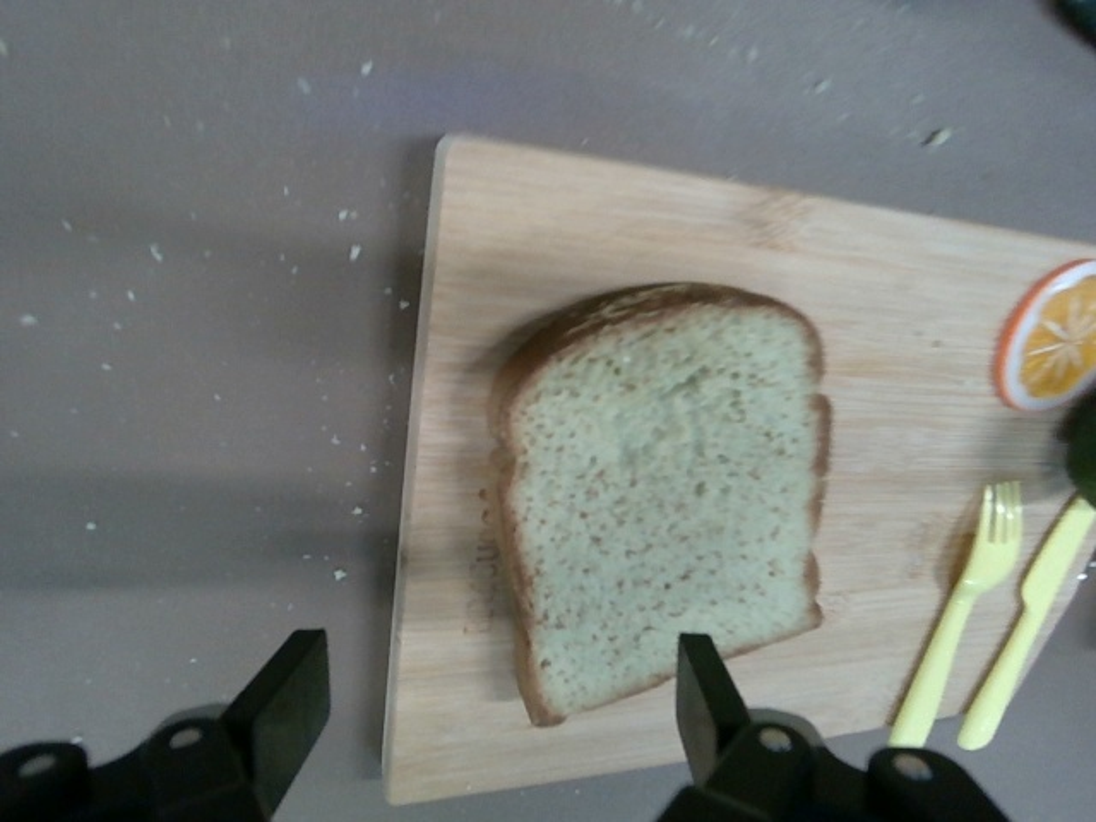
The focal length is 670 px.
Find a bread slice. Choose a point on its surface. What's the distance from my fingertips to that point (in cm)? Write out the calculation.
Where the fingertips would meet: pixel (508, 655), depth ≈ 16.4 cm
Bread slice: pixel (660, 418), depth ≈ 18.9 cm
Ahead = object depth - fingertip depth = 18.9 - 16.4 = 2.5 cm
Right of the fingertips ≈ 4.1 cm
Down from the fingertips ≈ -5.8 cm
Distance = sqrt(ahead^2 + right^2 + down^2) = sqrt(2.5^2 + 4.1^2 + (-5.8)^2) = 7.5 cm
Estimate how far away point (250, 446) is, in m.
0.19
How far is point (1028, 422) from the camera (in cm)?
25.8
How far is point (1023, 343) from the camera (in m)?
0.24
